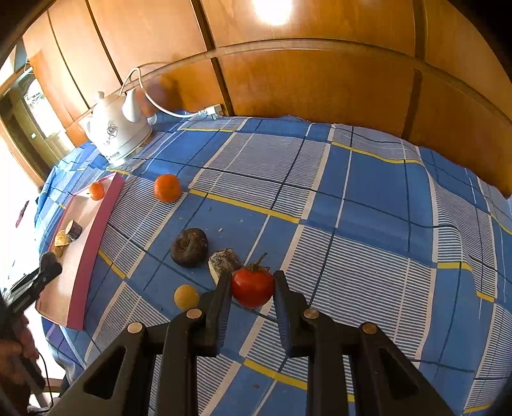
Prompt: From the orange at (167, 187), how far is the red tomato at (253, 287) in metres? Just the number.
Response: 0.202

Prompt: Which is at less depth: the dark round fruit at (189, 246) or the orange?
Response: dark round fruit

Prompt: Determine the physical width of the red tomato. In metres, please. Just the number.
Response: 0.026

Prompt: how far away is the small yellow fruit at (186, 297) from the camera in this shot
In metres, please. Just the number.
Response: 0.169

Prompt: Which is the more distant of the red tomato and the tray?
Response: tray

